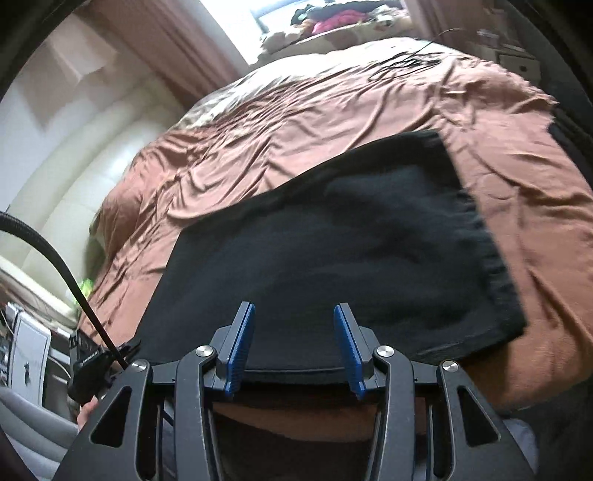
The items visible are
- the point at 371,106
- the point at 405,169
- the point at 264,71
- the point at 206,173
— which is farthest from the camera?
the point at 264,71

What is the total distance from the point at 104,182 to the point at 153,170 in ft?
1.414

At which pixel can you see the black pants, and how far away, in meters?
(333, 259), 0.242 meters

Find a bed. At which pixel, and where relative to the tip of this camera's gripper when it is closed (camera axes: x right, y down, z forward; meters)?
(304,122), offset (0.019, -0.371, 0.411)

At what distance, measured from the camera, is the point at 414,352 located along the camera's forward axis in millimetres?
151

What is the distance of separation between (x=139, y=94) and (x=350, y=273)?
75.33 inches

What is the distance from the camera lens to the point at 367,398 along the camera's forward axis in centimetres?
6.7

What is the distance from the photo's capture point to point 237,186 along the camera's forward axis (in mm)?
522

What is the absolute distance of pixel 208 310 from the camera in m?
0.272

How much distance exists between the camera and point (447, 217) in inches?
7.95

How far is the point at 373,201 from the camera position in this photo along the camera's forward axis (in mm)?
246

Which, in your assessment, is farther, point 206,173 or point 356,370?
point 206,173

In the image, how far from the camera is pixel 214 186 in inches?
23.21

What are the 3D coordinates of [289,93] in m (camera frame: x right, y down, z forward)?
(-0.030, -0.633, 0.780)

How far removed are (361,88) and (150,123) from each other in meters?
1.446

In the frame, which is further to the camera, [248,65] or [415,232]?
[248,65]

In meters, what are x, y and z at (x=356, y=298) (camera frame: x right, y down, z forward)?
(0.053, 0.040, 0.201)

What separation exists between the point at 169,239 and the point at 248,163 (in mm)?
286

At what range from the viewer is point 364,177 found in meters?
0.268
